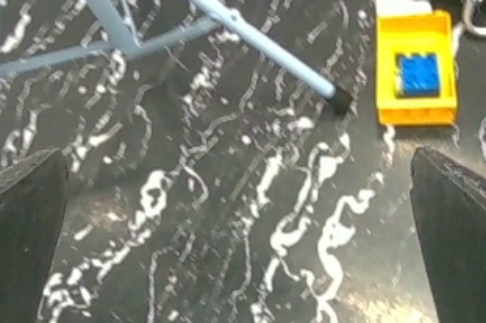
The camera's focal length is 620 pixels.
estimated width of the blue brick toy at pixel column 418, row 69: 3.2 cm
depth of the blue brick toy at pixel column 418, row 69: 52.6 cm
